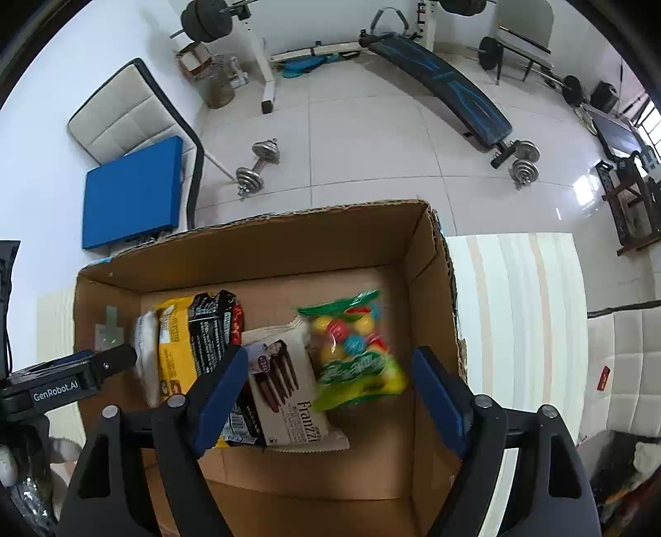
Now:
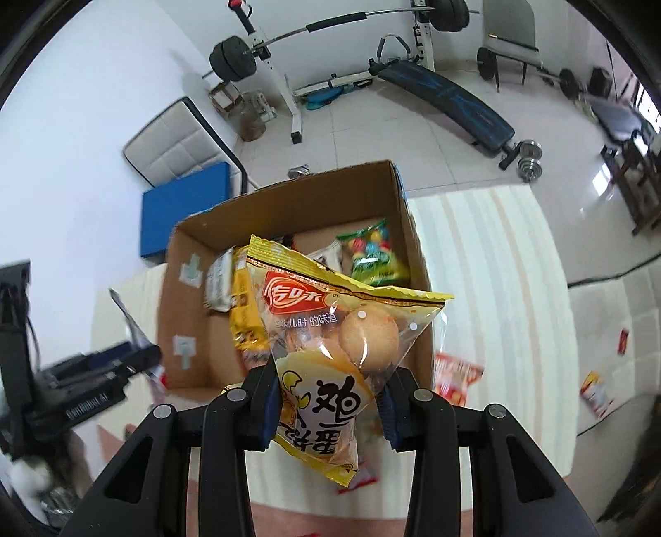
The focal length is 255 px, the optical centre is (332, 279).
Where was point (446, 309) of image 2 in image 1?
hidden
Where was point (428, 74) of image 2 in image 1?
[426, 54]
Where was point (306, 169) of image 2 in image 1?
[274, 144]
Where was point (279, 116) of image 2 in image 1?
[251, 82]
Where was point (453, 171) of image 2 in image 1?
[440, 162]
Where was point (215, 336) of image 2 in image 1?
hidden
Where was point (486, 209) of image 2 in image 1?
[522, 270]
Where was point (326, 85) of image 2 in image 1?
[309, 52]
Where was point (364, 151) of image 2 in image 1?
[341, 128]
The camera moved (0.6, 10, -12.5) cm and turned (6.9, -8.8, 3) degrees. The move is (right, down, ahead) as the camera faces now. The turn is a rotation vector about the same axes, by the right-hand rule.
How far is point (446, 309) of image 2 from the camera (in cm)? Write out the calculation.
Match in image 1: hidden, so can't triangulate
Estimated depth ≈ 28.1 cm
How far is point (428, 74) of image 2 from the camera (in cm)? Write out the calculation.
Match in image 1: (426, 54)
Lens distortion: too large to triangulate
Estimated depth ≈ 105.4 cm
